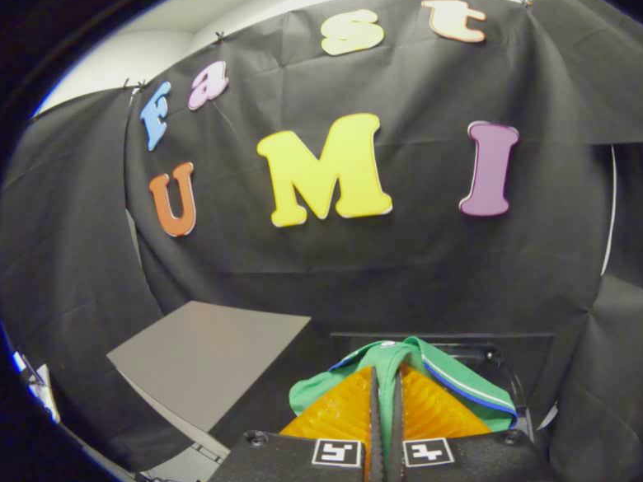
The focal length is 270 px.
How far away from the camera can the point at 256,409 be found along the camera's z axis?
293mm

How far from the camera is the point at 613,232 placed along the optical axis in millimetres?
363

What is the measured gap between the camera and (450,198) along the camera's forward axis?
0.622m

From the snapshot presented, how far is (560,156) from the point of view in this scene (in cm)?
45.4

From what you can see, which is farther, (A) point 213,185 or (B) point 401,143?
(A) point 213,185

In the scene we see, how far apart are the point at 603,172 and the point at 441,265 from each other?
0.585 metres

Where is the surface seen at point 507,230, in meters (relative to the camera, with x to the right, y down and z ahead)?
(0.505, -0.045, 0.603)

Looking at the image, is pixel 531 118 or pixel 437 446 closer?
pixel 437 446

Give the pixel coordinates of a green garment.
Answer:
(423, 366)

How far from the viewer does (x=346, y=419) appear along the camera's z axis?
81mm

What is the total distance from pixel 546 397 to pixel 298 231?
3.620 feet

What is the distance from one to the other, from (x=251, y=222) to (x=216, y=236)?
0.175 m

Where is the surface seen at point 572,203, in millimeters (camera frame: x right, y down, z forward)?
(640, -140, 456)

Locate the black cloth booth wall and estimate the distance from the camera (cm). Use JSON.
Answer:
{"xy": [390, 283], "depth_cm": 76.1}

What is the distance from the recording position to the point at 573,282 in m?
0.474

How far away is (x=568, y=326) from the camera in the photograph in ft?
1.594

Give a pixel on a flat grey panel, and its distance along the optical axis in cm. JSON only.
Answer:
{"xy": [208, 357], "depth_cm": 36.1}

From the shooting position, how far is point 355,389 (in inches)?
4.24

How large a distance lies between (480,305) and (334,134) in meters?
0.716

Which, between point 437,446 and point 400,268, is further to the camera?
point 400,268
